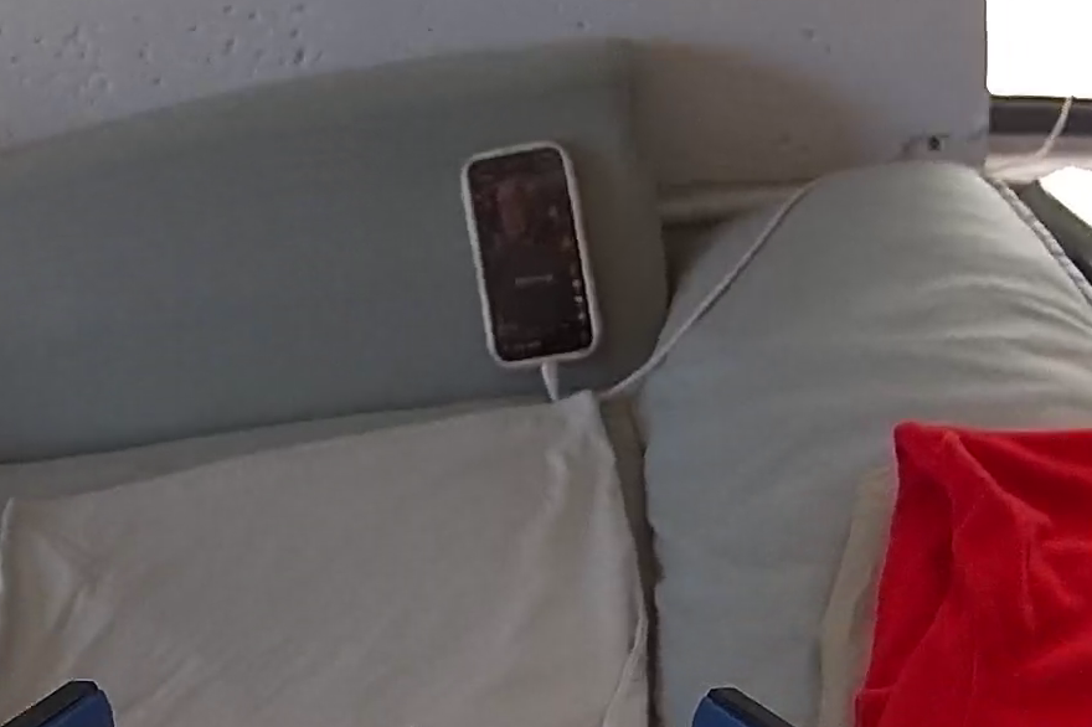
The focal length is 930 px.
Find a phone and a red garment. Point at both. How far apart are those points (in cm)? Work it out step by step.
Phone: at (520, 192), depth ≈ 65.7 cm
Red garment: at (1078, 591), depth ≈ 26.9 cm
Difference across the image ≈ 30.3 cm
Depth difference = 65.7 − 26.9 = 38.8 cm
Distance = √(difference across the image² + depth difference²) = √(30.3² + 38.8²) = 49.2 cm
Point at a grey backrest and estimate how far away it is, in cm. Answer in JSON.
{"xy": [266, 254], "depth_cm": 71.9}
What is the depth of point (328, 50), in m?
0.752
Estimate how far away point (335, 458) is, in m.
0.658
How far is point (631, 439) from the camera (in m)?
0.620
